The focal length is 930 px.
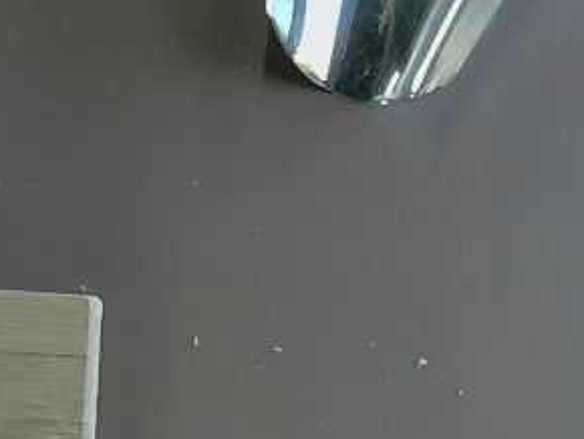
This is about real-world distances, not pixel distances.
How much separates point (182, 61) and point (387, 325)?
0.118 meters

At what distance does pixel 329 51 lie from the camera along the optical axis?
326 mm

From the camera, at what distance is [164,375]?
32.7cm

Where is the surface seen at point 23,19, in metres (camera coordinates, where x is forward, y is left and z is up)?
(0.337, 0.093, 0.069)

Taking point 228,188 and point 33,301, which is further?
point 228,188

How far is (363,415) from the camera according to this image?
328mm

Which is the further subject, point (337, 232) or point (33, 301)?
point (337, 232)

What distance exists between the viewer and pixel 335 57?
32.7cm

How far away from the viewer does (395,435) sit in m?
0.328

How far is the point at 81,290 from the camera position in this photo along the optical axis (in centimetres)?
32.9

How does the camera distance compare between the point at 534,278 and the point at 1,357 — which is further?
the point at 534,278

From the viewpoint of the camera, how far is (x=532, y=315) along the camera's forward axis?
13.09 inches

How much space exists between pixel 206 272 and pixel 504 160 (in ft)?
0.375

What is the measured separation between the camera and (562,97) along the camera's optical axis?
1.112 ft

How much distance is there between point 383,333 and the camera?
1.085 feet

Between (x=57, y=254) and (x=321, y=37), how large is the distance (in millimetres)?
118

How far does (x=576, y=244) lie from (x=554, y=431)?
0.069 m

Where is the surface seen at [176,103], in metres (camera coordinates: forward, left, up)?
(0.336, 0.041, 0.040)

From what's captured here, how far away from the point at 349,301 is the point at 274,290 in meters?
0.027

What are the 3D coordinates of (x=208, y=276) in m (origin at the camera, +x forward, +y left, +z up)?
(0.331, 0.030, -0.020)

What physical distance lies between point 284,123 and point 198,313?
0.074 meters
